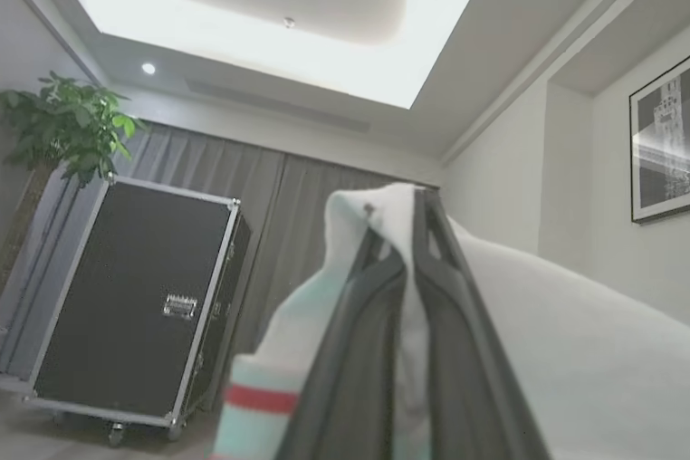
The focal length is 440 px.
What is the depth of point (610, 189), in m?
2.076
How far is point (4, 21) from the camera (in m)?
2.411
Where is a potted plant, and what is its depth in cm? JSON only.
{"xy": [62, 128], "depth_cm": 263.1}
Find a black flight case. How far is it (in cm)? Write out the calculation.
Pixel: (135, 301)
Edge pixels: (104, 419), (187, 190)
Size in the image = √((187 - 104)² + (419 - 190)²) = 244 px
True size ≈ 118.2 cm
Distance = focal length × true size / size in the image = 440 × 118.2 / 244 = 213.1 cm
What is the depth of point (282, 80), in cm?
336.4
